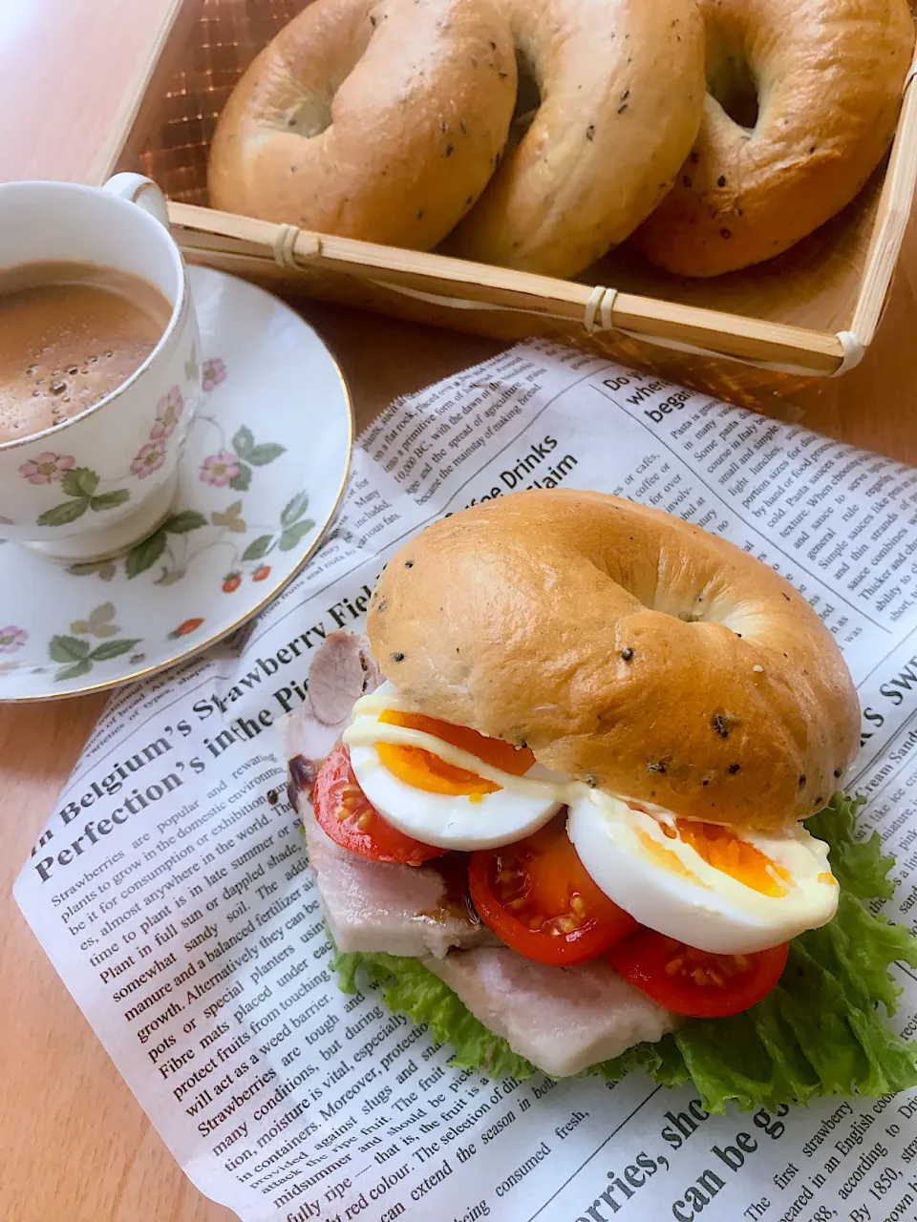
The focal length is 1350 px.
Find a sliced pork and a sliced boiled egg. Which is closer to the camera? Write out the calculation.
Sliced pork: pixel (551, 1007), depth ~ 29.3 cm
Sliced boiled egg: pixel (704, 875), depth ~ 26.0 cm
Compare the depths: 26.0 < 29.3
Closer to the camera: sliced boiled egg
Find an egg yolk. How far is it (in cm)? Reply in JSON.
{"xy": [437, 768], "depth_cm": 28.6}
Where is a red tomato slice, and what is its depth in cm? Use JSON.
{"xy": [697, 974], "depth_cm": 28.4}
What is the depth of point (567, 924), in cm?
28.7
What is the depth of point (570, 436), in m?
0.379
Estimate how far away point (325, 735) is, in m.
0.327
